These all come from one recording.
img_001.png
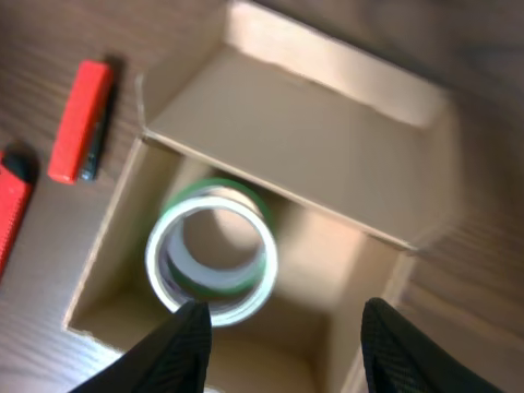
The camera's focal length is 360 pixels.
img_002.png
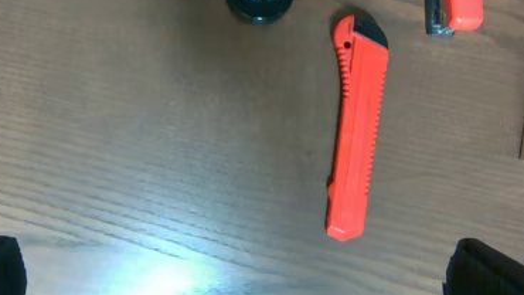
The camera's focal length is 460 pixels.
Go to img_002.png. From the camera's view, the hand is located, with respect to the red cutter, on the left.
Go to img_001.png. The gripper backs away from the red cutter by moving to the right.
